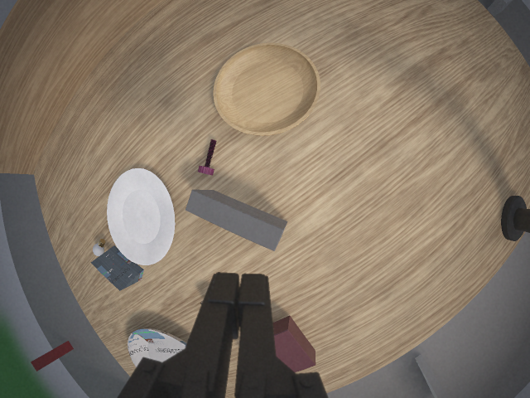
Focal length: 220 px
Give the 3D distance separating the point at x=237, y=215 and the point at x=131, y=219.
~244 mm

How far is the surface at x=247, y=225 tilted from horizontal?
~0 degrees

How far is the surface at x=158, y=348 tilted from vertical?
~90 degrees

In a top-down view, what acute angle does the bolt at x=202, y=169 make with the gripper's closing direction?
~77 degrees

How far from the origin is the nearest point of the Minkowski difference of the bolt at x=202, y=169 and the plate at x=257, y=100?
~31 mm

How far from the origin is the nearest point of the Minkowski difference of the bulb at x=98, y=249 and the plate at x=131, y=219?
~34 mm

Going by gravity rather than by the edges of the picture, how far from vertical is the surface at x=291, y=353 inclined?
~90 degrees

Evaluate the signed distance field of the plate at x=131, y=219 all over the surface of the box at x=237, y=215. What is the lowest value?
~55 mm

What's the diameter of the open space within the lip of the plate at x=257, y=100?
~152 mm

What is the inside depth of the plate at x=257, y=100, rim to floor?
~18 mm

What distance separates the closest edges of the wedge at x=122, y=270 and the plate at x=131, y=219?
~12 mm

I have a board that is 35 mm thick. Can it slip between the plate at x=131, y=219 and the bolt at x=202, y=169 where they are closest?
yes

